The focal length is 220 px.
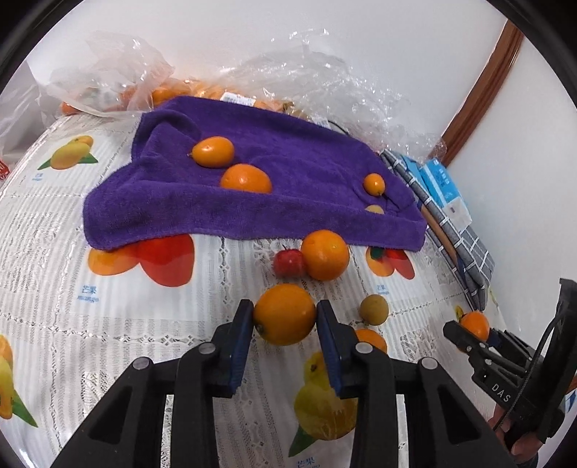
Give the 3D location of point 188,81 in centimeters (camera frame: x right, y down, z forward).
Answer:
(-17.7, -28.2, 30.6)

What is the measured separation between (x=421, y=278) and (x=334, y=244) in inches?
6.30

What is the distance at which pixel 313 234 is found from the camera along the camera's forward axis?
0.567 ft

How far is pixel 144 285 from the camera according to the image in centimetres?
11.8

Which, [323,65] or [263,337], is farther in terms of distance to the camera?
[323,65]

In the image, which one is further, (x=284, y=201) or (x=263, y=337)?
(x=284, y=201)

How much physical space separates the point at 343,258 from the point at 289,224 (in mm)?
50

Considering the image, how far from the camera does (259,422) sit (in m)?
0.090

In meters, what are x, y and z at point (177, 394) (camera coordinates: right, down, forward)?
(-0.034, 0.048, 0.049)

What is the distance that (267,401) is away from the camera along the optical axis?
102 mm

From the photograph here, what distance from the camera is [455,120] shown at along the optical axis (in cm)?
50.7

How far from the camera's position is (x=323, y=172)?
0.932 feet

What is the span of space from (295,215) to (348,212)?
0.052 m

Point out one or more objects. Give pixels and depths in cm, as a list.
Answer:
- small red fruit (288, 262): 15.5 cm
- purple towel (312, 173): 27.5 cm
- yellowish round fruit (374, 308): 15.9 cm
- orange (284, 314): 10.7 cm

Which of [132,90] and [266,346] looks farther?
[132,90]

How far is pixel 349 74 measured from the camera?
388 mm

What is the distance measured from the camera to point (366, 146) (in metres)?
0.368

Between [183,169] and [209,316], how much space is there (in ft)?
0.427
